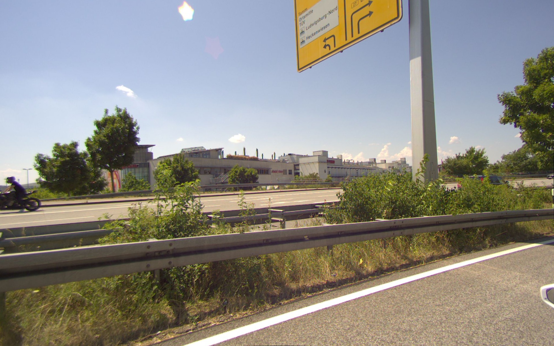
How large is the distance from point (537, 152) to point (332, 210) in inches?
570

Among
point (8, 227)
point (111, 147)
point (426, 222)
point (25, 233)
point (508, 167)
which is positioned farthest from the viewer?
point (508, 167)

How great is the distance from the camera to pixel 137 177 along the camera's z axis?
68143 mm

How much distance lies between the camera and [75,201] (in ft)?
55.7

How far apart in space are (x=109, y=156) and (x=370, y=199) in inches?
989

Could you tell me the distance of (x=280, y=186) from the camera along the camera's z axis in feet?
113

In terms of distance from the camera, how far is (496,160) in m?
60.6

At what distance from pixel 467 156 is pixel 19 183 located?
64402 millimetres

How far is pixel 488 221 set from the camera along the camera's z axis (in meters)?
6.83

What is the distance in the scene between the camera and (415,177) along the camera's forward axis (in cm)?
723

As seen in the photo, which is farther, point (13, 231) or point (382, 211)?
point (13, 231)

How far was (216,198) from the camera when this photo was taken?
18223mm

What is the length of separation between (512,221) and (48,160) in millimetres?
36572

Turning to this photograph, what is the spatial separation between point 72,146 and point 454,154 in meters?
64.1

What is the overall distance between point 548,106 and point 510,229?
10256 millimetres

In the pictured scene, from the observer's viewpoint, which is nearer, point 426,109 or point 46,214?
point 426,109

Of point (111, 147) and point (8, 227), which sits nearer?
point (8, 227)

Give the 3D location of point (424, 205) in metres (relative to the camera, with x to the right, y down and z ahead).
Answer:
(3.40, 0.69, 6.67)

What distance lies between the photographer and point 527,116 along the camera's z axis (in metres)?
12.9

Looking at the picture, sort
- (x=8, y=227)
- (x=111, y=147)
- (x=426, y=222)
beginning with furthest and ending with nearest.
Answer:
(x=111, y=147)
(x=8, y=227)
(x=426, y=222)

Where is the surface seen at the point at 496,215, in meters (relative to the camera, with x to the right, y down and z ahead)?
(5.46, 0.97, 7.15)

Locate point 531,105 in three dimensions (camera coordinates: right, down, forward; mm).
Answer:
(12852, -3439, 14488)

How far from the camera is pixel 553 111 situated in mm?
12417
